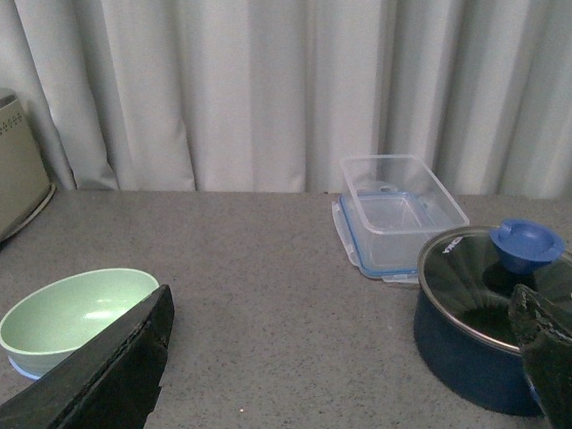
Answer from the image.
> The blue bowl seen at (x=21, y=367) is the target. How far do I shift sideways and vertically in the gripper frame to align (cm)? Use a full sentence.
The sideways and vertical offset from the gripper's axis to the blue bowl seen at (x=21, y=367) is 23.5 centimeters left and 21.0 centimeters down.
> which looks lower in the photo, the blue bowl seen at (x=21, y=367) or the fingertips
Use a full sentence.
In the photo, the blue bowl seen at (x=21, y=367) appears lower than the fingertips.
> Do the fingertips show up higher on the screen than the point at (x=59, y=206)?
No.
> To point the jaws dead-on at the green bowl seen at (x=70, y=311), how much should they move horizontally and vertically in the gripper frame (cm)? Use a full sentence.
To center the green bowl seen at (x=70, y=311) on the tool axis, the gripper moves 24.5 centimeters left and 23.5 centimeters down.
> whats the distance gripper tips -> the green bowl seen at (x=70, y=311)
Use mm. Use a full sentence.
The green bowl seen at (x=70, y=311) is located 409 millimeters from the end effector's fingertips.
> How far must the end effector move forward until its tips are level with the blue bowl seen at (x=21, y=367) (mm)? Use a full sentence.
Only counting the approach direction, the blue bowl seen at (x=21, y=367) is forward of the fingertip plane by 140 millimeters.
